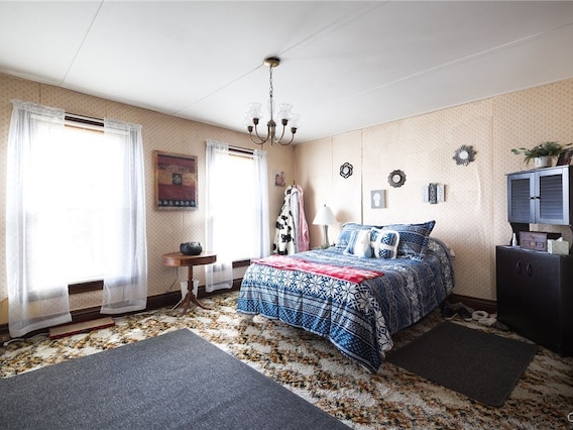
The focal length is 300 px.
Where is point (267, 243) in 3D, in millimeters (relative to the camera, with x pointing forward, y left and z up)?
(5038, 314, -487)

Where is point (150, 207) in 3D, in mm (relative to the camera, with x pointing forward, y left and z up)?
(3858, 1758, 97)

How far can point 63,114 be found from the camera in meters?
3.16

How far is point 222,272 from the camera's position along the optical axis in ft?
14.6

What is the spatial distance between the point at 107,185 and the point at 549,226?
4864mm

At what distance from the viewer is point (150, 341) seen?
9.50 ft

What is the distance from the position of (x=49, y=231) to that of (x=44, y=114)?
3.95 ft

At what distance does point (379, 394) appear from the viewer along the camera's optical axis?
6.70ft

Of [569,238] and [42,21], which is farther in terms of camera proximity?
[569,238]

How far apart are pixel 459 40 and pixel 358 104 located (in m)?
1.45

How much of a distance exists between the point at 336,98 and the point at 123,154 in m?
2.63

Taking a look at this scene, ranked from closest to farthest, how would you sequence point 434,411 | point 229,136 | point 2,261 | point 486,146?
point 434,411
point 2,261
point 486,146
point 229,136

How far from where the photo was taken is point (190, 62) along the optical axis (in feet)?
8.64

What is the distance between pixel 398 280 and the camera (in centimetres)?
272

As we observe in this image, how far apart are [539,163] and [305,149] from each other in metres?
3.48

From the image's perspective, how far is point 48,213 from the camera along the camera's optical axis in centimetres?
306

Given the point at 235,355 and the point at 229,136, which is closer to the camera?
the point at 235,355

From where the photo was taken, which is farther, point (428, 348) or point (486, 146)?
point (486, 146)

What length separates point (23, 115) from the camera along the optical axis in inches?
115

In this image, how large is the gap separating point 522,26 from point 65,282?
4.64 meters

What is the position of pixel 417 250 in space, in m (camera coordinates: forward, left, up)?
(3.40, -1.49, -0.41)

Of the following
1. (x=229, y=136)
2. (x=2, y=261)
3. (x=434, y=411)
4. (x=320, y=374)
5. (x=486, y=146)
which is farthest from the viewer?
(x=229, y=136)

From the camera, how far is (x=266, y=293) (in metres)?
3.08
